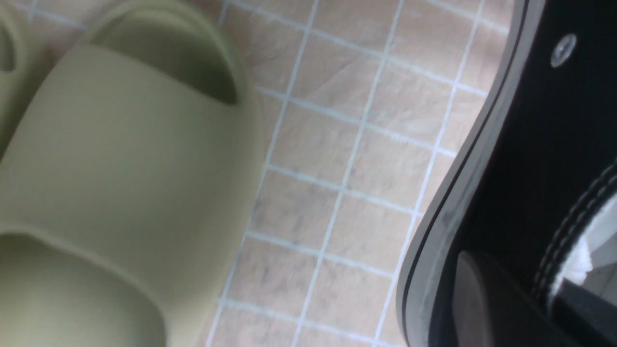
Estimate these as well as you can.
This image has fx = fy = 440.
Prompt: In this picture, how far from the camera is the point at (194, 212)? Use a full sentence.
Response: The point at (194, 212) is at a depth of 19.5 cm.

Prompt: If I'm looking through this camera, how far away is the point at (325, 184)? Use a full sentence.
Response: The camera is separated from the point at (325, 184) by 25.9 cm.

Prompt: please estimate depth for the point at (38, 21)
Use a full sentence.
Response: In this image, the depth of the point at (38, 21) is roughly 23.6 cm.

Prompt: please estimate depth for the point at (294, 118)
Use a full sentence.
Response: In this image, the depth of the point at (294, 118) is roughly 25.6 cm.

